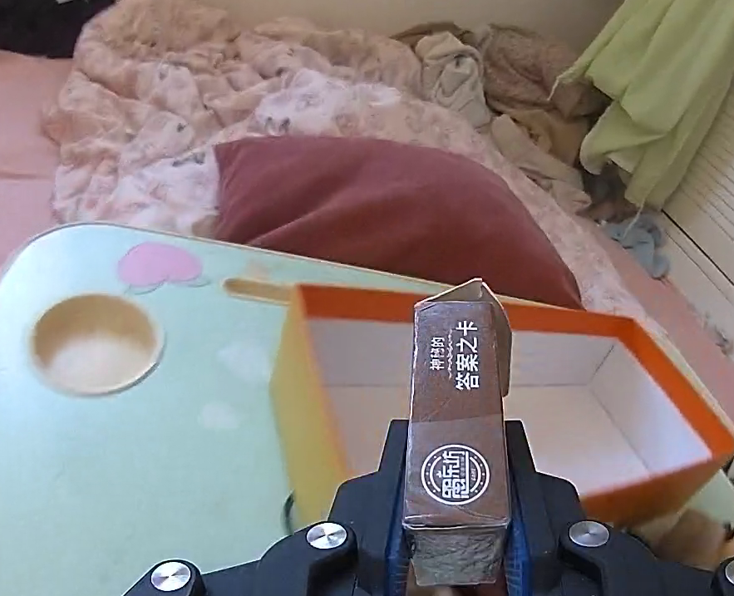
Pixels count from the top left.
From where the picture was taken, the rumpled quilt at (219, 90) is about 80 cm away.
From where the picture was taken, the dark red pillow at (386, 209) is about 42 cm away.
From where the picture was taken, the brown card box at (458, 408) is about 10 cm away.
From where the picture was taken, the green lap table at (62, 498) is about 18 cm away.
From where the picture was taken, the open orange box at (653, 357) is about 30 cm away.
